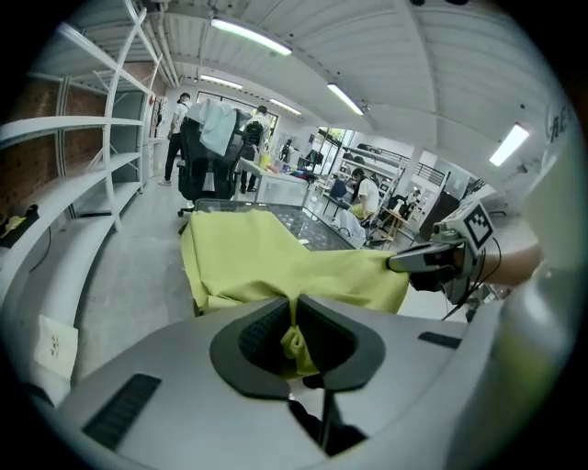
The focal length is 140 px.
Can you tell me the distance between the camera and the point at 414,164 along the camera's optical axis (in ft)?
8.979

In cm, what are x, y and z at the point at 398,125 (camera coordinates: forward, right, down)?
(253.0, 274.7, -275.0)

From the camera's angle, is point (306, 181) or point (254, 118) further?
point (254, 118)

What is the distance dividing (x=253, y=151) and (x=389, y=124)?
4.001m

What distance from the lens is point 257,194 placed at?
3.305 feet

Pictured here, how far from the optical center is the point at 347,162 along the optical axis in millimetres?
3950

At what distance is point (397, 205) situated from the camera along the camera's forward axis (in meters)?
2.302

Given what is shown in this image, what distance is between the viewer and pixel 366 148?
348.0cm

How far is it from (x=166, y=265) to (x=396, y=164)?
479.9 centimetres

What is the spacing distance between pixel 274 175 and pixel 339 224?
3.164ft

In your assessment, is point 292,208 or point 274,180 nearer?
point 292,208

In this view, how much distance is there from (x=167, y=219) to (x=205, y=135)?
3.713 feet

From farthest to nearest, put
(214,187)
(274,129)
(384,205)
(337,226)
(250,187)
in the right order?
(274,129), (384,205), (250,187), (337,226), (214,187)

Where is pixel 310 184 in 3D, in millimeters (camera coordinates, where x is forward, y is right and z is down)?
(1134, 149, -390)

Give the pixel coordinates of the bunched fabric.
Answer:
(297, 341)

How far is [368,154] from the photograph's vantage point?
3380 millimetres

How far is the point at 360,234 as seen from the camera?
1.520 metres

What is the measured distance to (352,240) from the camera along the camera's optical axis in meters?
1.400
